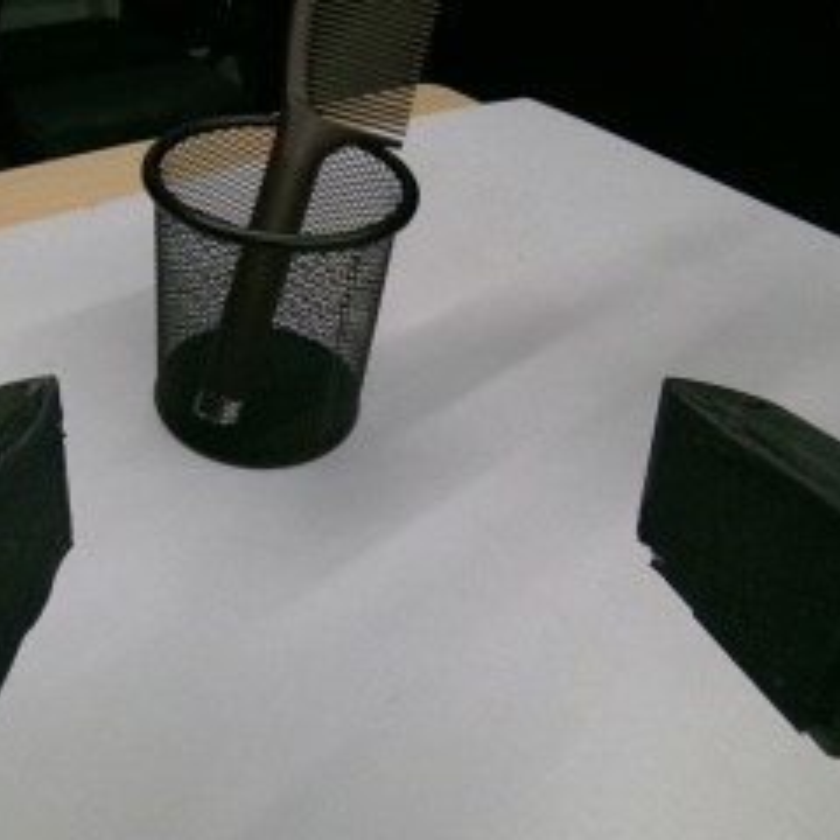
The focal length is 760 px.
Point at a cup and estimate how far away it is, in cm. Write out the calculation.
Location: (274, 299)
Endpoints: (159, 290), (379, 290)
Apparent size = 379 - 159 = 220 px
Physical size ~ 7.4 cm
Distance from the camera = focal length * physical size / apparent size = 760 * 7.4 / 220 = 25.6 cm
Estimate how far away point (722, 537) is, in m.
0.089
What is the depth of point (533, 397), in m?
0.335
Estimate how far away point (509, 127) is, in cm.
56.0
